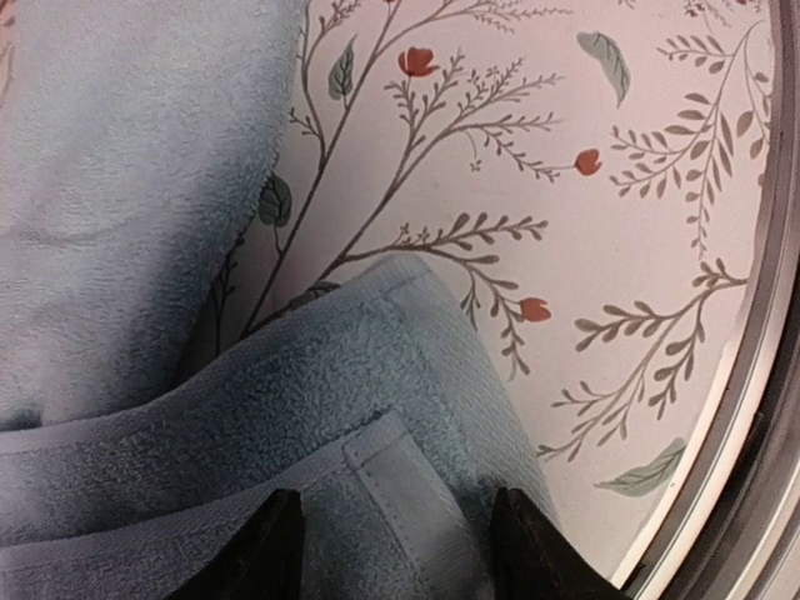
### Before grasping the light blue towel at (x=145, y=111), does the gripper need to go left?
Yep

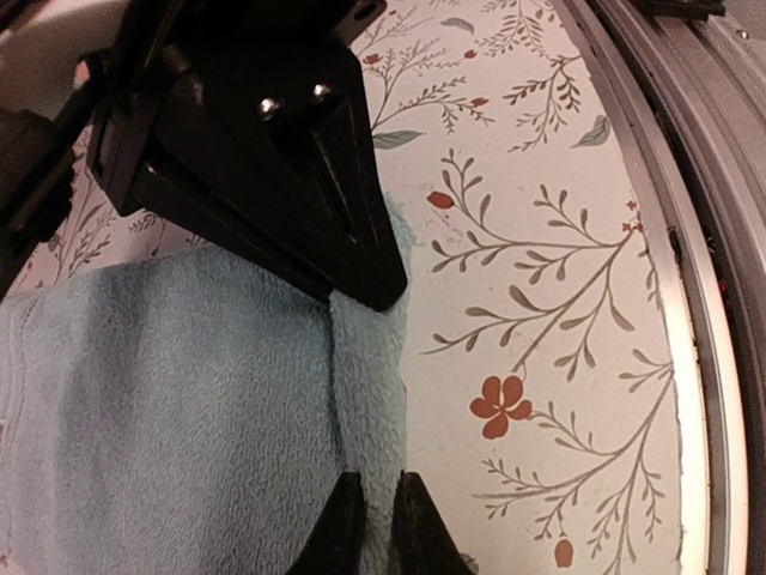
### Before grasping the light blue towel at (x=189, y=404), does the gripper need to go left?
Yep

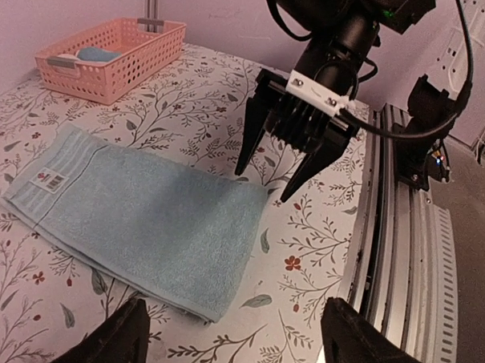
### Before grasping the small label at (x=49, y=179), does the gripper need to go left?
Yep

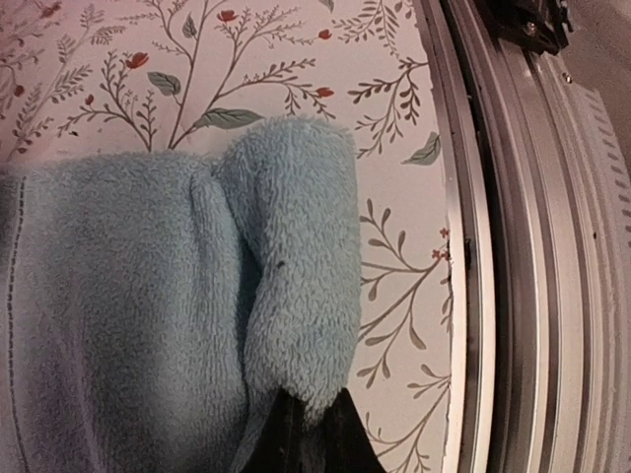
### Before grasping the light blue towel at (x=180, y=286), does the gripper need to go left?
Yep

